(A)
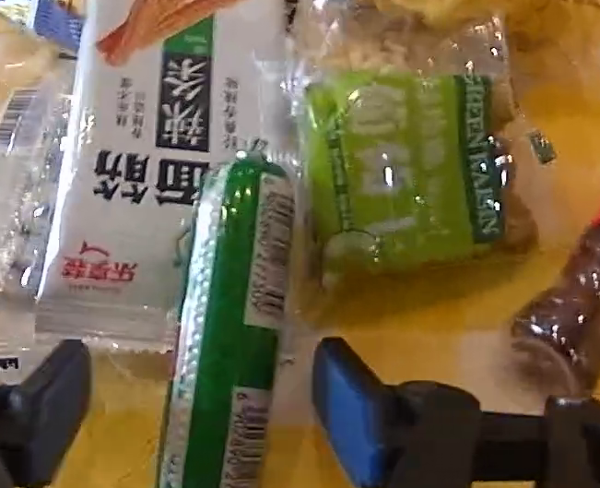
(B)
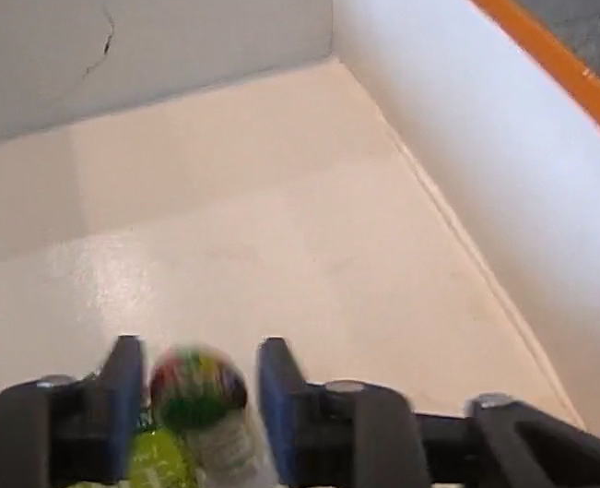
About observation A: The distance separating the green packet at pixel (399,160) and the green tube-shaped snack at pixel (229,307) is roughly 2 inches.
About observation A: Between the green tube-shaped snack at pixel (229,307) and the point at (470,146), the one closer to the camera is the green tube-shaped snack at pixel (229,307).
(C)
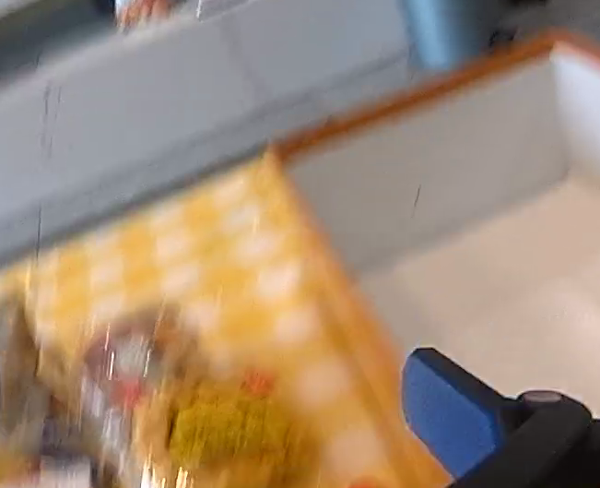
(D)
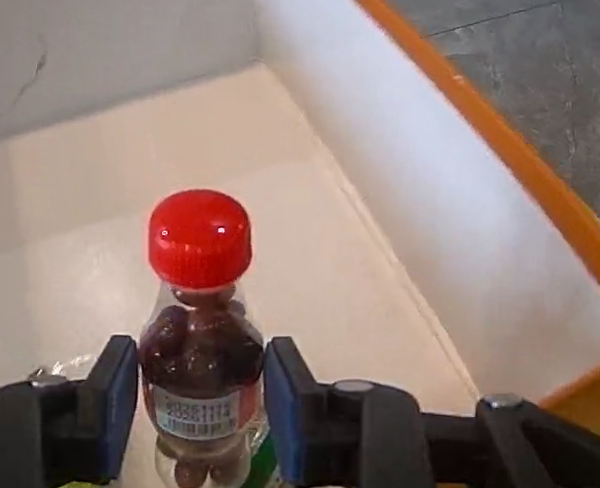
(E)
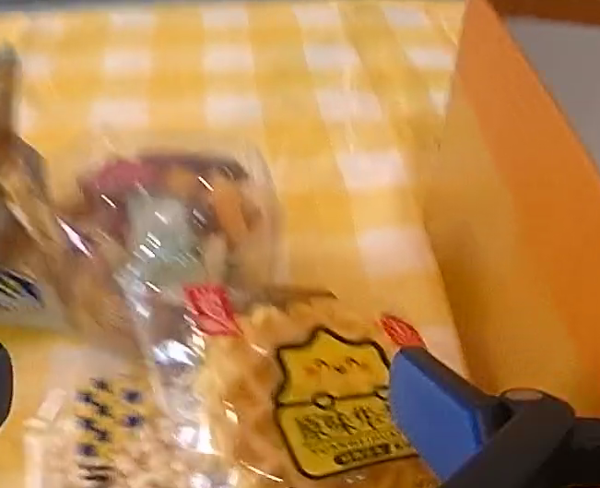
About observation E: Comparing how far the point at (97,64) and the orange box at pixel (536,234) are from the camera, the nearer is the orange box at pixel (536,234).
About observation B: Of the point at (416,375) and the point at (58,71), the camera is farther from the point at (58,71).
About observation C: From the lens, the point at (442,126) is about 16 inches away.
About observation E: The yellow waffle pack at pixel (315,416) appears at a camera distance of 7 inches.
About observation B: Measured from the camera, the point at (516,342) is 10 inches away.
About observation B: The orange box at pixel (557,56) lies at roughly 7 inches from the camera.
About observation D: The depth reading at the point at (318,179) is 13 inches.
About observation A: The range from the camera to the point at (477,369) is 7 inches.
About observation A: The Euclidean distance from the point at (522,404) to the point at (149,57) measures 5 inches.
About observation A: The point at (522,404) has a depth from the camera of 6 inches.
